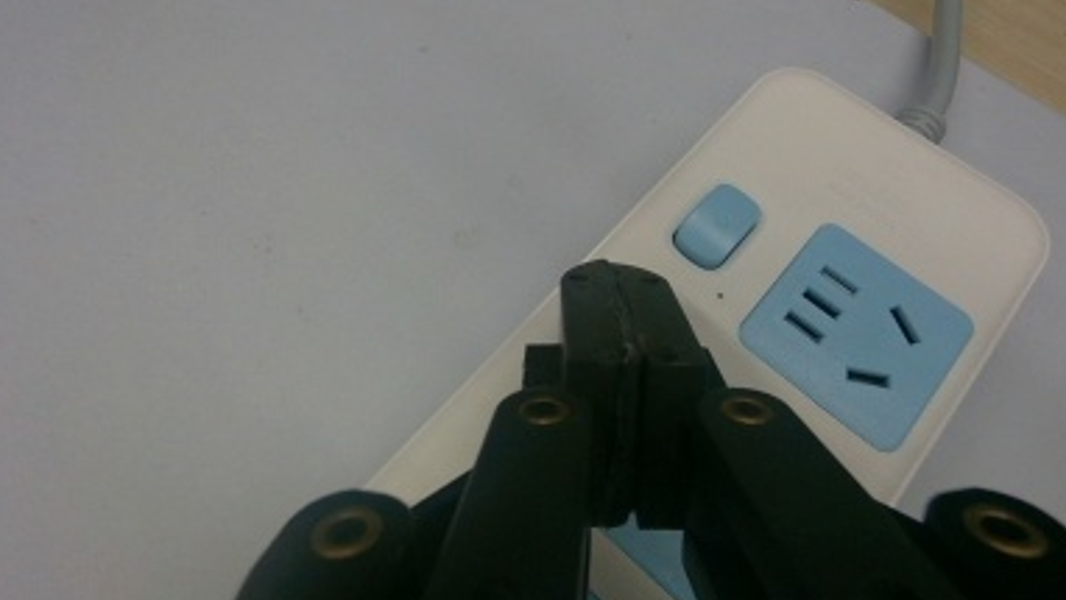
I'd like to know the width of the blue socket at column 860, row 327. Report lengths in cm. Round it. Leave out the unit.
3
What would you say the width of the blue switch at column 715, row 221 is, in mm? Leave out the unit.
11
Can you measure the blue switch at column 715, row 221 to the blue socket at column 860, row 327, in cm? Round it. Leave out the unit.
3
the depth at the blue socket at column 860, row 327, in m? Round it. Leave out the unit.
0.11
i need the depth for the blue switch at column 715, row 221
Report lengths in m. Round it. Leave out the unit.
0.12
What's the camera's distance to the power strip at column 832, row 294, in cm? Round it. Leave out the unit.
12
